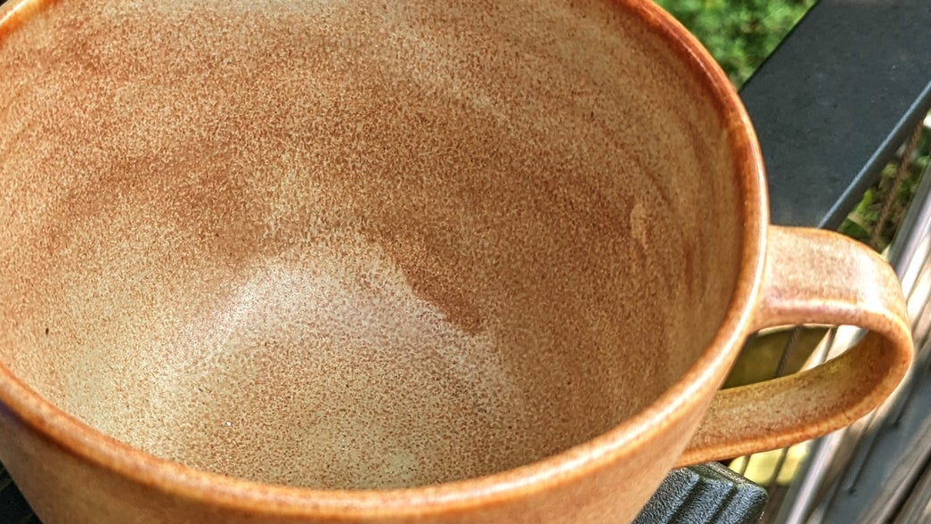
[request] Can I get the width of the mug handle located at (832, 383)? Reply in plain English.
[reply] About 2.2 cm.
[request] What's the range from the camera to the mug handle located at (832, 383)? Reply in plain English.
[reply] Roughly 30.3 cm.
